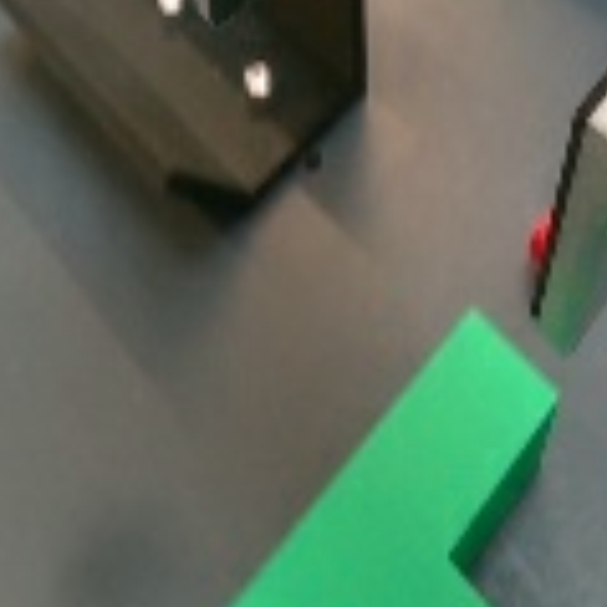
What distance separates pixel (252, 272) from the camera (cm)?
26.4 cm
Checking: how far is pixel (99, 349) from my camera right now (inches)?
10.1 in
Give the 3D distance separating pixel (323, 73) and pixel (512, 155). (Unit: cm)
7.1 cm
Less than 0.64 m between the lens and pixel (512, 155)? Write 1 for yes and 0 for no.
1
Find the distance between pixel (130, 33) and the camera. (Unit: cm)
30.7 cm
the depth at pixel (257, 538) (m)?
0.225 m
